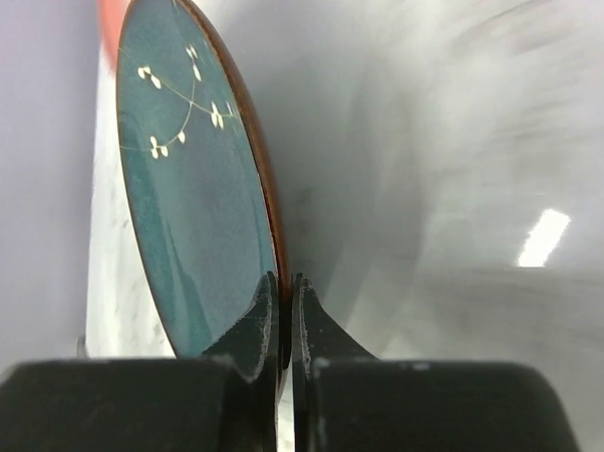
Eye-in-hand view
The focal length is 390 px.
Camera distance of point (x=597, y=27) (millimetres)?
92 mm
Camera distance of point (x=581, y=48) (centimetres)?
9.5 cm
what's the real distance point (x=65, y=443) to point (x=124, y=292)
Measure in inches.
16.9 in
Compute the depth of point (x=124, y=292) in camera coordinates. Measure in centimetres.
41.9 cm
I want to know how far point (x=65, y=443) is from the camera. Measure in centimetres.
3.0 cm
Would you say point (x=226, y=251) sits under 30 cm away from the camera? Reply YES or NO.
YES
